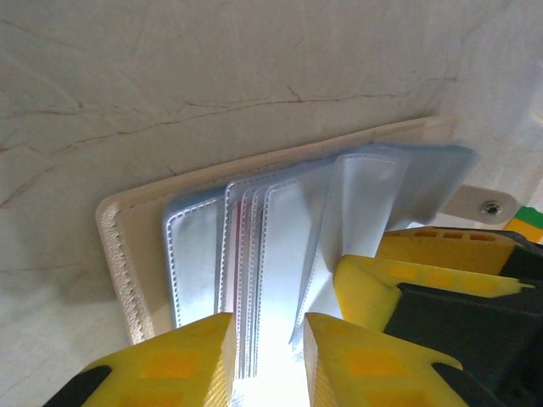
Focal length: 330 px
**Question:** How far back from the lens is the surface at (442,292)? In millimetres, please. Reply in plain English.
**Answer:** Somewhere near 102 millimeters.

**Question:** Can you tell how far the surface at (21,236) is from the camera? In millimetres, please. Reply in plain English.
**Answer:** 73 millimeters, roughly.

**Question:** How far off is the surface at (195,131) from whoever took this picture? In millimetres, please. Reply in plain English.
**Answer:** 87 millimeters, roughly.

